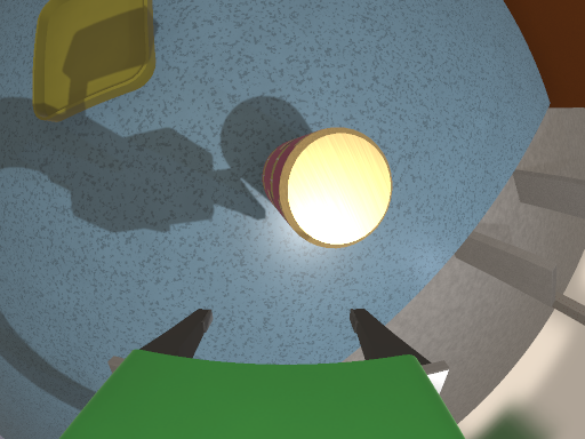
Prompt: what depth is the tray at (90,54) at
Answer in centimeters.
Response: 17.1

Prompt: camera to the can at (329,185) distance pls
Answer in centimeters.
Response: 14.5

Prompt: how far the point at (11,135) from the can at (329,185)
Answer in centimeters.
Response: 36.6

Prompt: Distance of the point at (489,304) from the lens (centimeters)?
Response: 176.8

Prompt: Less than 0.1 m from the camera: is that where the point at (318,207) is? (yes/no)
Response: no

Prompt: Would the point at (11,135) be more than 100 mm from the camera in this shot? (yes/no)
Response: yes

